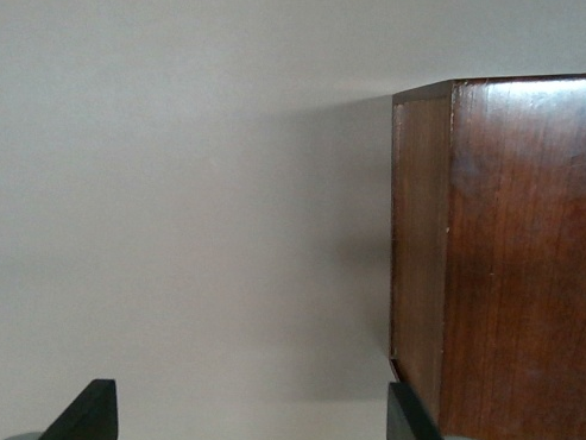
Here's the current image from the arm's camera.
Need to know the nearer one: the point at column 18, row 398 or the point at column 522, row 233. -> point at column 522, row 233
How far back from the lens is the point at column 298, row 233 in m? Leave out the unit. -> 0.585
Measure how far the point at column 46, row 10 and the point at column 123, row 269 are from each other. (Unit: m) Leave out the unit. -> 0.323
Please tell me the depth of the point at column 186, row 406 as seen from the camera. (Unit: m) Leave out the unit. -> 0.636
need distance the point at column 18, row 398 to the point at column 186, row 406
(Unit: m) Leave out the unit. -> 0.241
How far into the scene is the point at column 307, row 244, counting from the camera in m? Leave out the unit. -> 0.588
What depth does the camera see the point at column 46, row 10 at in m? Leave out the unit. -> 0.533
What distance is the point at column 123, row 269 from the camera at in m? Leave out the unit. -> 0.596
